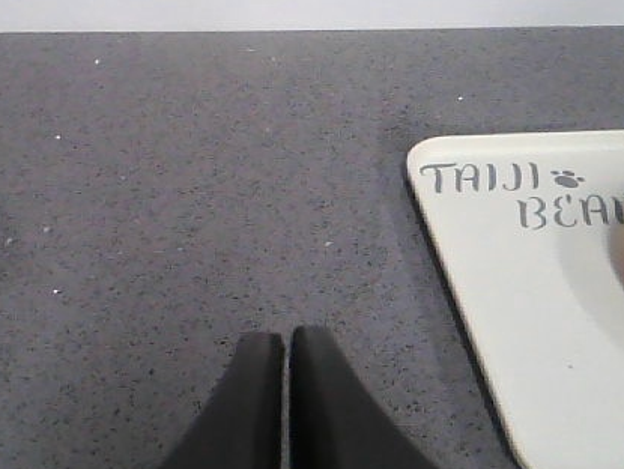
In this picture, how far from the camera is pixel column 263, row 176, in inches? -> That's 19.1 inches.
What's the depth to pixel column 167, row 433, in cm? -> I'd say 33.9 centimetres.
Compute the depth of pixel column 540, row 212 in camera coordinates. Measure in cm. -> It's 46.9 centimetres away.
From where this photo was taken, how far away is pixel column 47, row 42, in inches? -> Pixel column 47, row 42 sits about 23.9 inches away.
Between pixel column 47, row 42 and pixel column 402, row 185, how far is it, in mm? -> ~332 millimetres
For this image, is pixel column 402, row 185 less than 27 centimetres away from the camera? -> No
